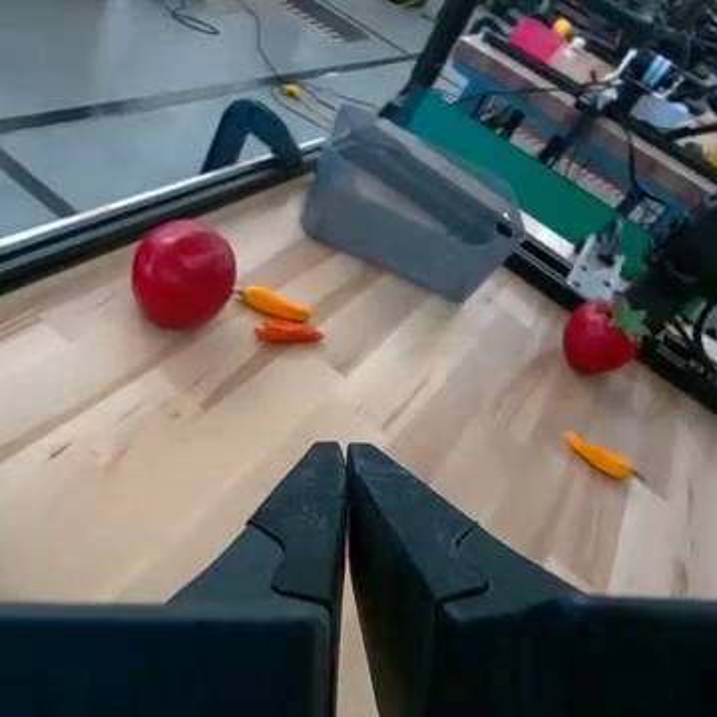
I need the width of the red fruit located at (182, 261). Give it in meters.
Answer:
0.065
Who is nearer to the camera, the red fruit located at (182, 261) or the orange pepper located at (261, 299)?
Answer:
red fruit
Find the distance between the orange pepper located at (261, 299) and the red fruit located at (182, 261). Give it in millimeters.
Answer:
89
